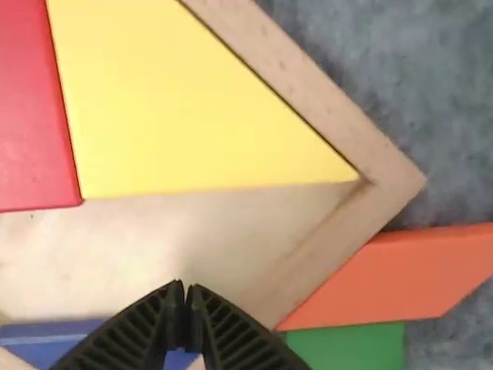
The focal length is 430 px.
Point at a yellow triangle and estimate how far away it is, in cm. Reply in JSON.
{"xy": [181, 104], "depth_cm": 10.3}
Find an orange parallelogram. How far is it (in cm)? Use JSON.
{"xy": [398, 277], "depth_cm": 11.7}
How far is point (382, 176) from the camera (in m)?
0.108
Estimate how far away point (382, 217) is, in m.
0.112
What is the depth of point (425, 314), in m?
0.121
